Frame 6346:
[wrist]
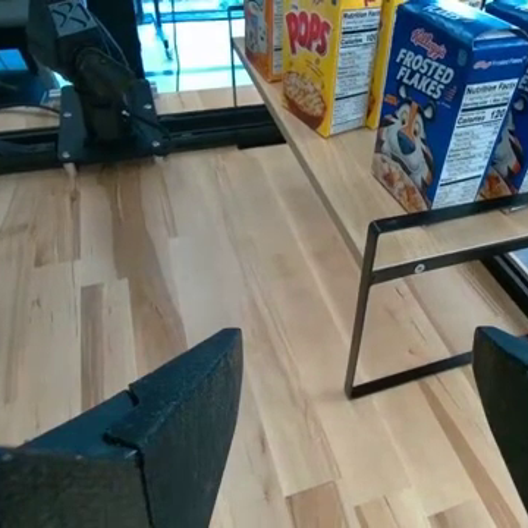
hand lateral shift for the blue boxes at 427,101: 5.3 cm right.
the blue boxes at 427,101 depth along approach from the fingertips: 20.5 cm.
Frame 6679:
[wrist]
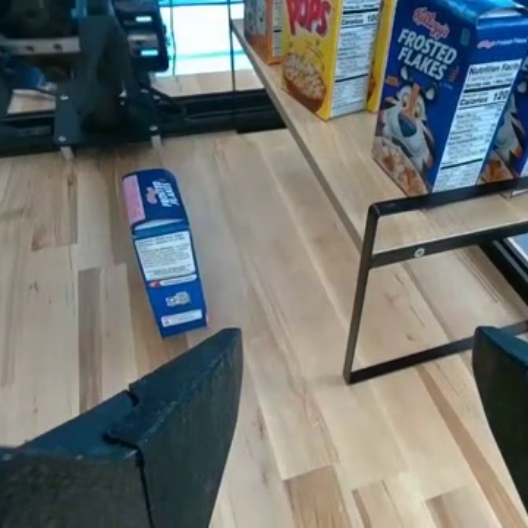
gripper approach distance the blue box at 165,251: 22.9 cm.
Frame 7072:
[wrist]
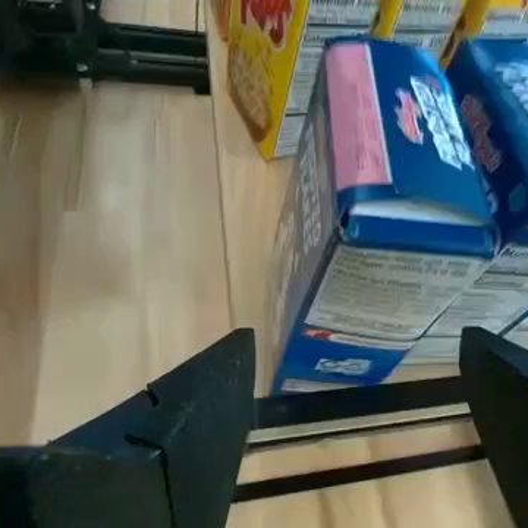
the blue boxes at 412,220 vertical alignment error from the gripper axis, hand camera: 2.6 cm up.
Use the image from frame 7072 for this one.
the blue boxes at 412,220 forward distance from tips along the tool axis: 1.1 cm.
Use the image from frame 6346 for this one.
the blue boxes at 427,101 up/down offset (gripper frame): 4.7 cm up.
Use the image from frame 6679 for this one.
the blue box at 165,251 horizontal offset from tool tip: 12.3 cm left.
